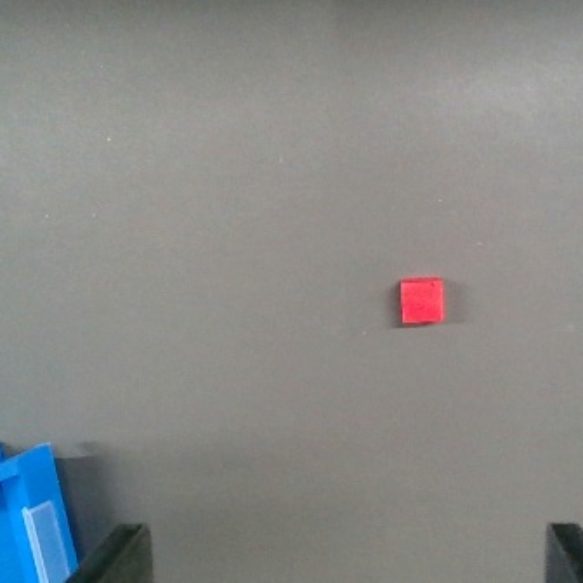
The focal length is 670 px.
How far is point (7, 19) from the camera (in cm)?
58.4
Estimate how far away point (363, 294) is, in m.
0.61
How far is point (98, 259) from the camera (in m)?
0.61
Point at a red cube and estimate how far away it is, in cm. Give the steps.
Location: (422, 292)
Edge pixels: (422, 278), (422, 323)
Apparent size = 323 - 278 = 45 px
Actual size ~ 4.0 cm
Depth = focal length * actual size / apparent size = 670 * 4.0 / 45 = 59.6 cm
